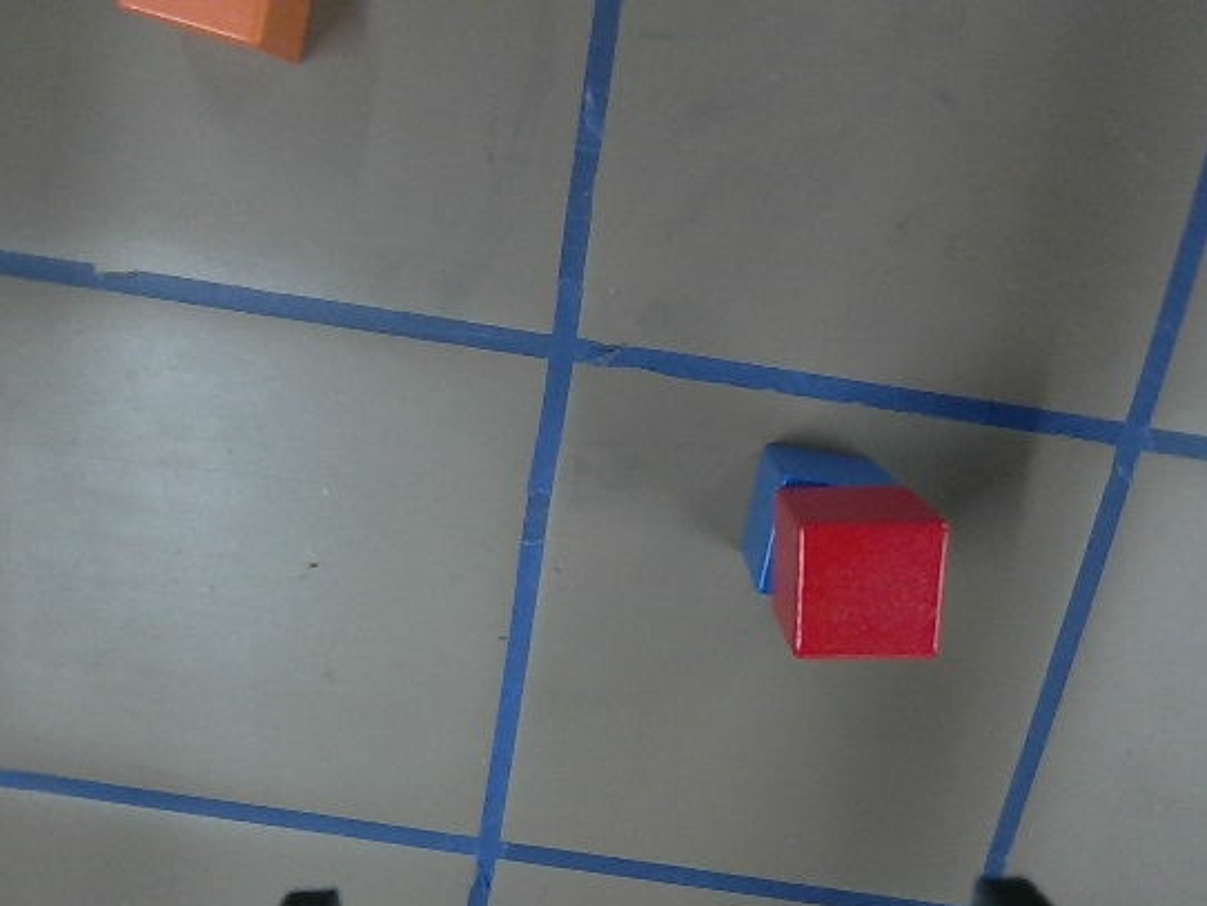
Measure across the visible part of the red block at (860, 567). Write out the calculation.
Physical size ≈ 6.0 cm
Edges: (860, 488), (860, 655)
Apparent size = 655 − 488 = 167 px
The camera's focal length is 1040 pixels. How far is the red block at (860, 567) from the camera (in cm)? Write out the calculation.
Depth = focal length × physical size ÷ apparent size = 1040 × 6.0 ÷ 167 = 37.4 cm
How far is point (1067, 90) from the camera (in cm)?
38.7
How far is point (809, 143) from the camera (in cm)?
39.5
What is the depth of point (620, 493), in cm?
43.8
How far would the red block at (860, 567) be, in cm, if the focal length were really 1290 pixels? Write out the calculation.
Depth = focal length × physical size ÷ apparent size = 1290 × 6.0 ÷ 167 = 46.3 cm
